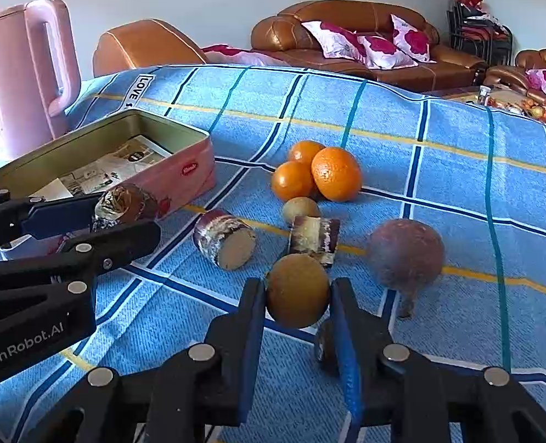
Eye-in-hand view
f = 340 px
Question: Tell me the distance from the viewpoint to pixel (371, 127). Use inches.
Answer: Around 13.2 in.

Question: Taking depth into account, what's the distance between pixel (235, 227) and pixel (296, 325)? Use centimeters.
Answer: Roughly 10.1 cm.

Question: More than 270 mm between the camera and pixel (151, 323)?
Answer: No

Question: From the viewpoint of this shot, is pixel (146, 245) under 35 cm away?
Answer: Yes

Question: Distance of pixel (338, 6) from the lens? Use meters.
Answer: 2.327 m, roughly.

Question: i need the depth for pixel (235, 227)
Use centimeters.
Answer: 21.0 cm from the camera.

